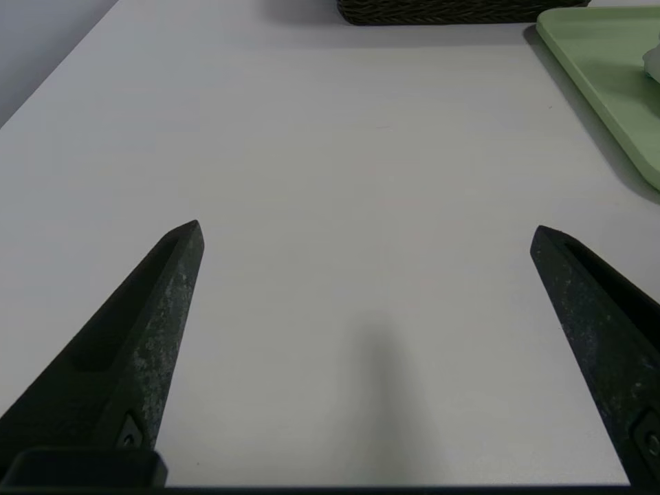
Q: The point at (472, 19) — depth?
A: About 41.6 cm
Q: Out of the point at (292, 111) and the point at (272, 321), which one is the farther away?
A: The point at (292, 111)
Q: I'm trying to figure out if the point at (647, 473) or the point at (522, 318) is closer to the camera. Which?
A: The point at (647, 473)
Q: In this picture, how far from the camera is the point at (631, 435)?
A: About 8.1 cm
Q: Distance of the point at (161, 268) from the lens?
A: About 9.9 cm
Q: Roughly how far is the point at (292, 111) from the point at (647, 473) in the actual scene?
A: About 29.2 cm
